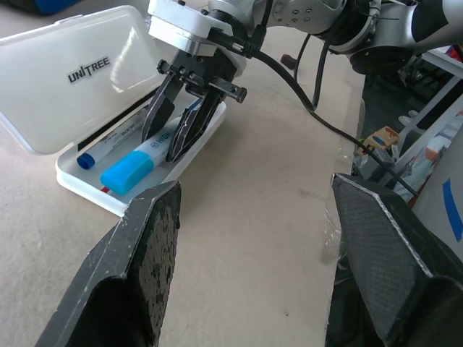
1. I'm curious how wide the blue cap at x=135, y=165 is. (in cm) Reply in plain English.
The blue cap at x=135, y=165 measures 2.3 centimeters across.
2. Camera-to-lid range? (in cm) Reply in plain English.
The camera depth at the lid is 23.6 centimeters.
3. Figure out the length of the blue cap at x=135, y=165. (in cm) Reply in plain English.
Physically, the blue cap at x=135, y=165 is about 4.2 centimeters in length.
